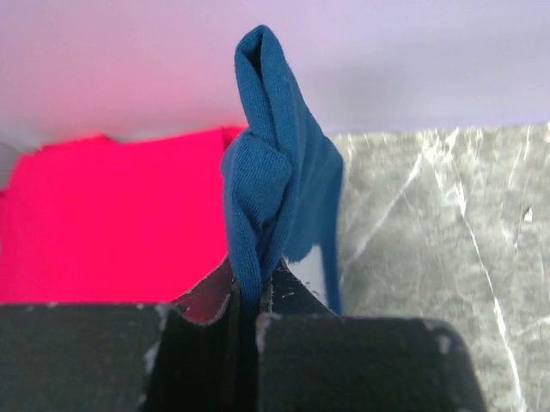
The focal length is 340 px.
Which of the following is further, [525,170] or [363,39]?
[525,170]

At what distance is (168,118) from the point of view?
1.099 feet

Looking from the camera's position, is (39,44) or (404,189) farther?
(404,189)

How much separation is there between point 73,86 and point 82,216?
12.1 centimetres

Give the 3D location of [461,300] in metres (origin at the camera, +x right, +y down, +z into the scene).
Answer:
(0.171, 0.084, 0.304)

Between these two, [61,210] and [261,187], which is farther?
[61,210]

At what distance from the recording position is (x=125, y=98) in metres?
0.299

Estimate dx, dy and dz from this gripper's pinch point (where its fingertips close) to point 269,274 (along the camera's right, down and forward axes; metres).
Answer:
(0.005, 0.002, -0.048)

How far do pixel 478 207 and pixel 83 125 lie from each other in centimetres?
40.5

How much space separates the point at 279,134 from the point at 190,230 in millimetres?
218

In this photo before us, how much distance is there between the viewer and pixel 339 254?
0.325 m

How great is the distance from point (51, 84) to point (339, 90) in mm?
243

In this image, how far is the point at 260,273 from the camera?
0.325 feet

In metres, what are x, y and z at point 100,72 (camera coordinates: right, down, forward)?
(-0.137, -0.107, 0.263)

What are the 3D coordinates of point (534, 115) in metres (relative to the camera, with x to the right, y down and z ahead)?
(0.251, -0.090, 0.321)

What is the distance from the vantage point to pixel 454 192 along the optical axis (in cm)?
32.4

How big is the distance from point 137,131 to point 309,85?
0.644ft

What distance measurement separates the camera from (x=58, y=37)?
22.6 cm

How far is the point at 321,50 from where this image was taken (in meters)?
0.238

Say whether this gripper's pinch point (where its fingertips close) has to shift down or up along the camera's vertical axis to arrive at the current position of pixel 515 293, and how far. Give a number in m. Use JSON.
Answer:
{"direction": "down", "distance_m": 0.059}

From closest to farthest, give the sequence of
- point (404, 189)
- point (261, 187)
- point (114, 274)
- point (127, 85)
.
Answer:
1. point (261, 187)
2. point (127, 85)
3. point (114, 274)
4. point (404, 189)

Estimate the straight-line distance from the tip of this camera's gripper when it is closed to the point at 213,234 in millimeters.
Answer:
156

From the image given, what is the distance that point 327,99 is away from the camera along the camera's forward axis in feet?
0.984

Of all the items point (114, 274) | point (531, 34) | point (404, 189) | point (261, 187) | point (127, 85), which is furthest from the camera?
point (404, 189)

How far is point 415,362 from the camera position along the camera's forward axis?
3.0 centimetres

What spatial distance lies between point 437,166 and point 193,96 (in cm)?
24.3

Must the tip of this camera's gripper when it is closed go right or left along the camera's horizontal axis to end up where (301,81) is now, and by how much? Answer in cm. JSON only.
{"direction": "right", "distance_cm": 2.8}
